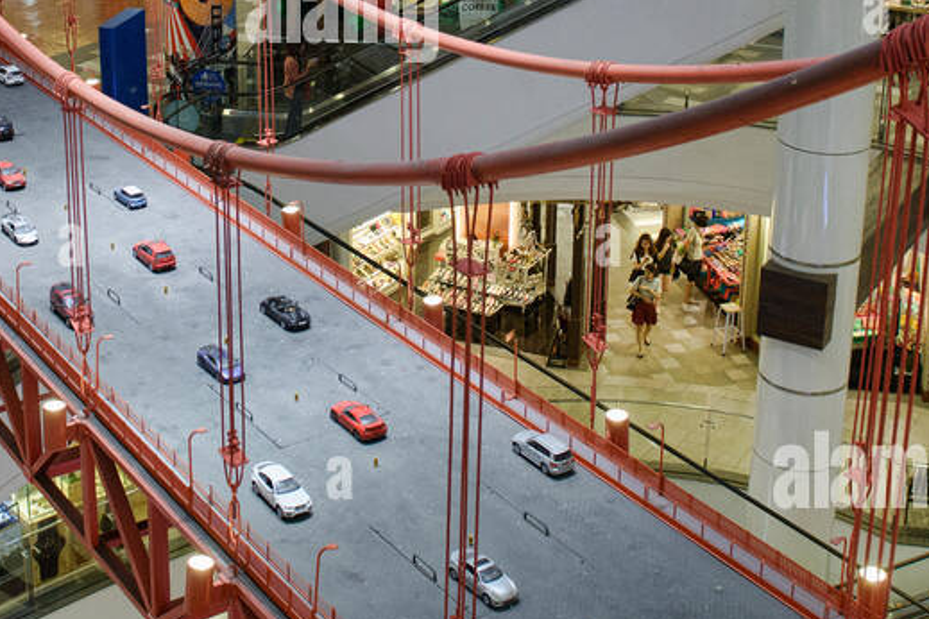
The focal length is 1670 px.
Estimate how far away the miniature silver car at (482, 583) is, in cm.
587.9
